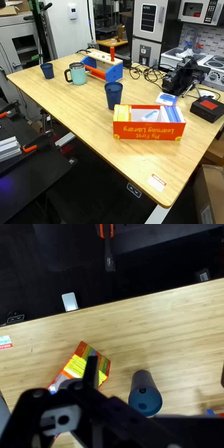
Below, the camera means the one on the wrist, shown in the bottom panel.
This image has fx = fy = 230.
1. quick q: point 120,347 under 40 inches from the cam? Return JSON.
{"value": true}
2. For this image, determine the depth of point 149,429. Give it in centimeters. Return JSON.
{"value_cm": 7.7}
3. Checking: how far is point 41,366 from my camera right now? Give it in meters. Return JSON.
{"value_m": 0.703}
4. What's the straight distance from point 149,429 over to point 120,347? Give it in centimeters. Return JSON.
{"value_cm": 58.0}
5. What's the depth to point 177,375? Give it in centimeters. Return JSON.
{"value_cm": 66.9}
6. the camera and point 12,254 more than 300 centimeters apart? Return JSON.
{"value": false}
